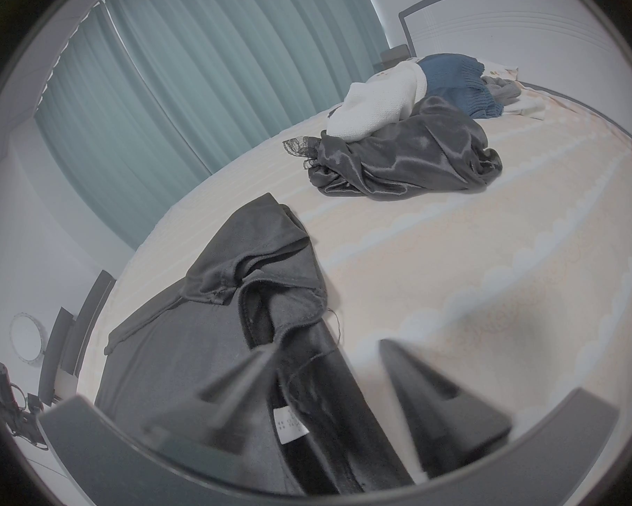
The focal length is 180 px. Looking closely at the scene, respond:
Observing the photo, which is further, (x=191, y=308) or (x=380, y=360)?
(x=191, y=308)

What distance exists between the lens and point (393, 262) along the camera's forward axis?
0.122 m

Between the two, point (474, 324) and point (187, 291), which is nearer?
point (474, 324)

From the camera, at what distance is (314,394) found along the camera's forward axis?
0.279 ft

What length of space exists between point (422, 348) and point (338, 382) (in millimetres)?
49

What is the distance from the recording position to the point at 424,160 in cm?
13.0

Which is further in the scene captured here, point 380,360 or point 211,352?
point 211,352

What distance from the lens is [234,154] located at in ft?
4.235

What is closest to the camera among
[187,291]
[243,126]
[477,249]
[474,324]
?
[474,324]

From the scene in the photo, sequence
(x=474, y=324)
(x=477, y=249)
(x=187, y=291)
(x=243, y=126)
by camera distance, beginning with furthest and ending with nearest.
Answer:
(x=243, y=126) → (x=187, y=291) → (x=477, y=249) → (x=474, y=324)

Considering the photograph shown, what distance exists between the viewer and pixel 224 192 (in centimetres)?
48.4

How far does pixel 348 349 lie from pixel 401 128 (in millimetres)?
200

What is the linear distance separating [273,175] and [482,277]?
1.276 ft

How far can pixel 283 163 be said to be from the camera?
1.296ft

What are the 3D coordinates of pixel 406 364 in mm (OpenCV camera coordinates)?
(43, 53, 71)

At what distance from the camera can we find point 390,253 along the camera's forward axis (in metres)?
0.127

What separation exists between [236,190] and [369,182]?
38.1 cm

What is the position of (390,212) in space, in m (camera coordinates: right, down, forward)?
(0.067, -0.037, 0.153)

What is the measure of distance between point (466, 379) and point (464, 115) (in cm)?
22.4

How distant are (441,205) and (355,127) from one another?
0.140 m

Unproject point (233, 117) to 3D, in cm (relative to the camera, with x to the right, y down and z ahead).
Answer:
(-63.0, -101.0, 108.9)

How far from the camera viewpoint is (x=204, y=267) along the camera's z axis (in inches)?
6.75

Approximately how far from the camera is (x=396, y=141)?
0.147 meters
